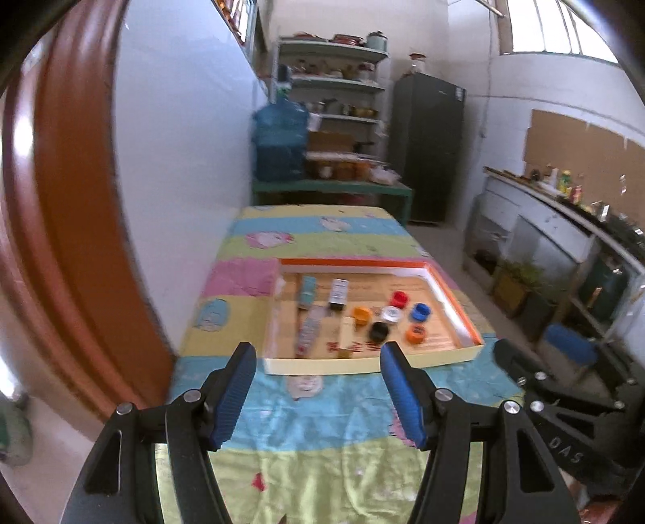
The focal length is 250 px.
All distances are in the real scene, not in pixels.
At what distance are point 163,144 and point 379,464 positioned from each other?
43.1cm

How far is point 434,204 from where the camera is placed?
2.169 meters

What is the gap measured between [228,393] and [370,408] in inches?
8.50

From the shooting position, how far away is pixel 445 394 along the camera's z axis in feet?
0.240

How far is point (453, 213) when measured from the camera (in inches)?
88.22

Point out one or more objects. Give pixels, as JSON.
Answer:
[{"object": "tray", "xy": [375, 365]}]

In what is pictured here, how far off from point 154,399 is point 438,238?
7.383 ft

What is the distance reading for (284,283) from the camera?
1.423 feet

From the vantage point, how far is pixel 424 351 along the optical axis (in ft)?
1.047

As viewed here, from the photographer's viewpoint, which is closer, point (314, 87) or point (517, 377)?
point (517, 377)

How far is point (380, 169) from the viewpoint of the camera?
1.150 m

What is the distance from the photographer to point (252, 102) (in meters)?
0.843

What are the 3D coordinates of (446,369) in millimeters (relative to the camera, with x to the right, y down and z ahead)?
(173, 120, 293)

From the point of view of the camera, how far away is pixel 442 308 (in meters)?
0.395

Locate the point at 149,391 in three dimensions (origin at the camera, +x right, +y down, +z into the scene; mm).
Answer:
(-187, 121, 205)

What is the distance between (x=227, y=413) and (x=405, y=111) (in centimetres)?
234.1

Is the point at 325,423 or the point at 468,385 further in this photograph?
the point at 468,385
